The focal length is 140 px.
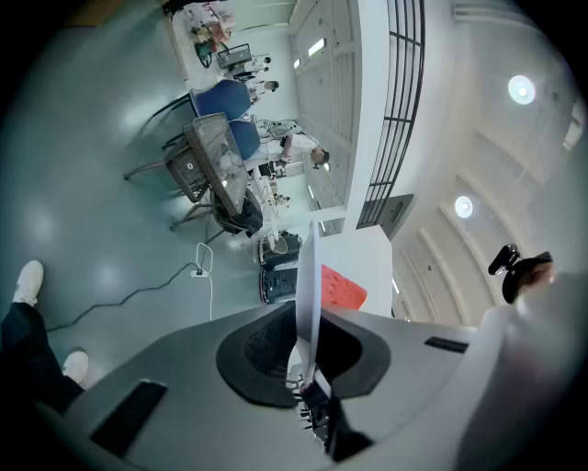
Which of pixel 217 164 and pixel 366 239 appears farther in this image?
pixel 366 239

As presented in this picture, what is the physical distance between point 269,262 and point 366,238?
2.811 meters

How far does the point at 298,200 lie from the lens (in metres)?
7.278

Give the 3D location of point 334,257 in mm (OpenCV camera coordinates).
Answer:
(1056, 628, 3628)

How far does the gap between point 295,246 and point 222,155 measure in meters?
2.563

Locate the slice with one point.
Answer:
(342,287)

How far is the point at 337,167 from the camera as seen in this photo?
362.5cm

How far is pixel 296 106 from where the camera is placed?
15.979 feet

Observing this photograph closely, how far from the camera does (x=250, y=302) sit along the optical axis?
2077mm

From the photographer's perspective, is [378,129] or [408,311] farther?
[408,311]

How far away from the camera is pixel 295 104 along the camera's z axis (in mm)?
4793

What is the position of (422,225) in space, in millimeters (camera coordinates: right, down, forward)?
(5326, -335, 4656)

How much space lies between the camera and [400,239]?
17.066 ft

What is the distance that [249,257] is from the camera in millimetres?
2590

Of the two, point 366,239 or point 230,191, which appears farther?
point 366,239

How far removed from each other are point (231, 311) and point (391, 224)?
6.563 metres

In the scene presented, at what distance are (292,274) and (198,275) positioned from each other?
1953 millimetres

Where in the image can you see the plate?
[308, 275]

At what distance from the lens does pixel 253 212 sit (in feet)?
4.466
